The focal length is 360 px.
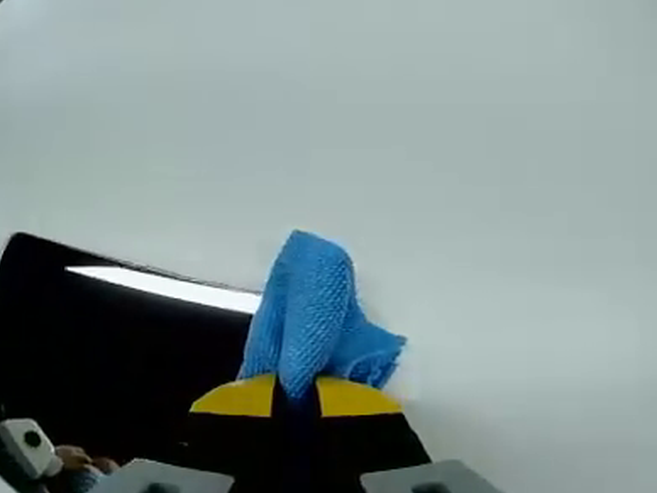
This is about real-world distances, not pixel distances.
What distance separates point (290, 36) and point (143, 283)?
18.5 centimetres

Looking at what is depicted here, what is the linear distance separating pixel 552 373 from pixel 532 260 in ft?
0.18

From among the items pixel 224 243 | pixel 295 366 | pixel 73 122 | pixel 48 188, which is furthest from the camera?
pixel 73 122

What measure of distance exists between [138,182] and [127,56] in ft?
0.45

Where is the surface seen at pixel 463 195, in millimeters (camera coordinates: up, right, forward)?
(23, 66, 163)

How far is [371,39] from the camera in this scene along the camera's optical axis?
20.7 cm

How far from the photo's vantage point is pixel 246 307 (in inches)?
5.69

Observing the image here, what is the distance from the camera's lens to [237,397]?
9.0 cm

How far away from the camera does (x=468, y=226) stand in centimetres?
15.8

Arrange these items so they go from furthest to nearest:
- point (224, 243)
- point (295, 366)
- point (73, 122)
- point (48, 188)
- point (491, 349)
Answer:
point (73, 122)
point (48, 188)
point (224, 243)
point (491, 349)
point (295, 366)

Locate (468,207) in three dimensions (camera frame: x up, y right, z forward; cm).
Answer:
(1.7, 6.7, 16.1)

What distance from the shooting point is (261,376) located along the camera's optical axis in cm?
10.3

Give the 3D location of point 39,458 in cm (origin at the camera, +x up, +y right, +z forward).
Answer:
(-12.0, -14.5, 11.7)

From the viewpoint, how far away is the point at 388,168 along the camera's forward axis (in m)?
0.17

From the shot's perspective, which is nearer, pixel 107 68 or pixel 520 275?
pixel 520 275

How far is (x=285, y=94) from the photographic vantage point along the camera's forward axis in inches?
7.60

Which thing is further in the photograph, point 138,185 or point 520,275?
point 138,185

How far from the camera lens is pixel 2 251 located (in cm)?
16.3

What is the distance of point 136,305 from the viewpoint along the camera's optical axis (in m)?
0.15

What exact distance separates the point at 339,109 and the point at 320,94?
0.02 metres

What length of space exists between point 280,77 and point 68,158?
0.510ft

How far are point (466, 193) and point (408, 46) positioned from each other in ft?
0.36

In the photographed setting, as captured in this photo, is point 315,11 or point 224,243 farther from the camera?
point 315,11
